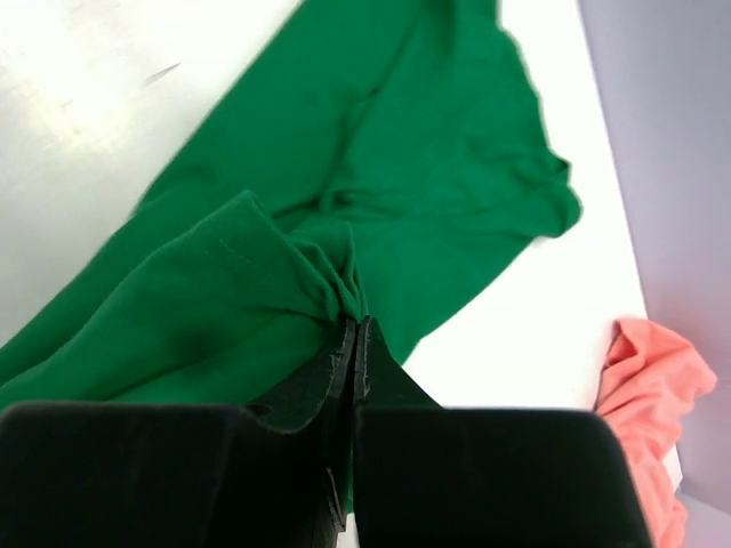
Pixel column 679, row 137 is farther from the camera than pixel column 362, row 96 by 11.5 centimeters.
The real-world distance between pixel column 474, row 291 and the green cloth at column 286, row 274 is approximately 19.5 centimeters.
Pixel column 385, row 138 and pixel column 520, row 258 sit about 16.8 centimeters from each other.
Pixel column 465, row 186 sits 30.0 centimeters from the camera.
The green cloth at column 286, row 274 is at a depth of 15.2 centimeters.
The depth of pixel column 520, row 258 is 36.0 centimeters.
